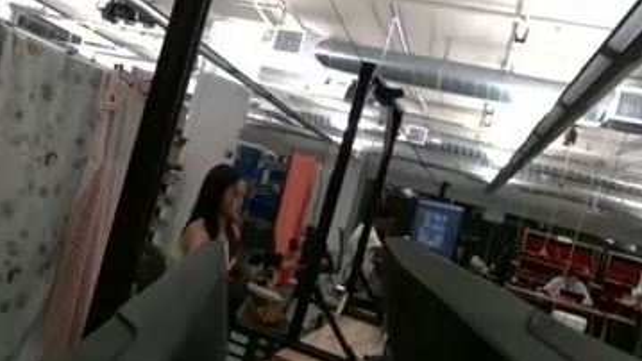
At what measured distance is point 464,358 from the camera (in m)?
0.079

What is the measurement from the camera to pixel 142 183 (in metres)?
0.676

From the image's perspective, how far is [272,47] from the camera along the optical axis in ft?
17.263

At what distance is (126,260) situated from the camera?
26.45 inches

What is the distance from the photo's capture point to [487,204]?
563.8cm

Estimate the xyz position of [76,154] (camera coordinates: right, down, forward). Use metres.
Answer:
(-1.418, -0.150, 3.218)

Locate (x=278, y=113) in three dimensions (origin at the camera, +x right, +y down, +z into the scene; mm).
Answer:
(-403, -612, 5310)

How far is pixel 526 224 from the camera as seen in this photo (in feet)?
18.146

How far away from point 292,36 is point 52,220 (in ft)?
9.682

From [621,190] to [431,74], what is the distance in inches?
78.31

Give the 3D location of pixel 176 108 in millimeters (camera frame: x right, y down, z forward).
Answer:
(-176, -88, 689)

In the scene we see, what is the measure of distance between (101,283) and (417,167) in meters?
5.100

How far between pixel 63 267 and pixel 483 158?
378.3cm

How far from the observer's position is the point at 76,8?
463.0 cm

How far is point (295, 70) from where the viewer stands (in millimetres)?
5303

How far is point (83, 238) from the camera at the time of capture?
315.9cm
